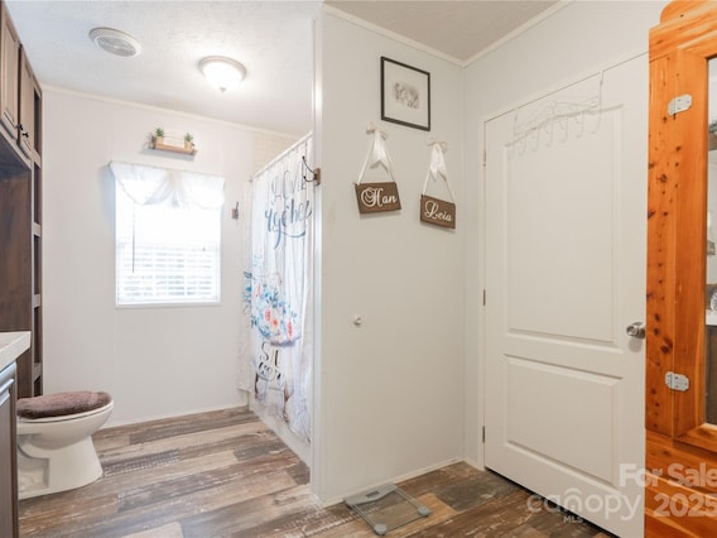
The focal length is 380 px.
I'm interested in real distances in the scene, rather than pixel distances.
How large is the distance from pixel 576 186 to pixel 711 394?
1066 millimetres

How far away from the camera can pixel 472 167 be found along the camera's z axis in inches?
94.2

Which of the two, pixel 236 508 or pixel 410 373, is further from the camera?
pixel 410 373

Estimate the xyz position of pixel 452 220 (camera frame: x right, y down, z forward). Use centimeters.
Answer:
(58, -30, 239)

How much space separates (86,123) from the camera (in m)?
2.82

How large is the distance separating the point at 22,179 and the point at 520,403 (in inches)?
129

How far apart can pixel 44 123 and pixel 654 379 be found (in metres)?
3.79

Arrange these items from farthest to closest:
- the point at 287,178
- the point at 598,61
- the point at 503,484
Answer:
1. the point at 287,178
2. the point at 503,484
3. the point at 598,61

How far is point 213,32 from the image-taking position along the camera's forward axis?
2098 millimetres

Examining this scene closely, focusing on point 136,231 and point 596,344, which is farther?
point 136,231

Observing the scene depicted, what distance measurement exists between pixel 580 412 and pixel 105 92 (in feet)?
12.1

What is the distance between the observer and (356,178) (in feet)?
6.75

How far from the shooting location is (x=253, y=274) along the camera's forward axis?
323 centimetres

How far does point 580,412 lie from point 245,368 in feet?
8.33

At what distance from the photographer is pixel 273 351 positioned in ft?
9.25

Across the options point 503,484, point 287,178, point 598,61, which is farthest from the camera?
point 287,178

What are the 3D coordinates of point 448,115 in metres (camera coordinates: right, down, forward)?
(0.56, -0.96, 2.42)

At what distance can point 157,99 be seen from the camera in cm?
289

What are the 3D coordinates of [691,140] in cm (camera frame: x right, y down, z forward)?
(96, -37, 114)

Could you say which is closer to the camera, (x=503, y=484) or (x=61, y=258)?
(x=503, y=484)

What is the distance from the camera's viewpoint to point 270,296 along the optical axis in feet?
9.40

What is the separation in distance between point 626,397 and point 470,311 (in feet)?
2.99

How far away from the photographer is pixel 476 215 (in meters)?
2.37
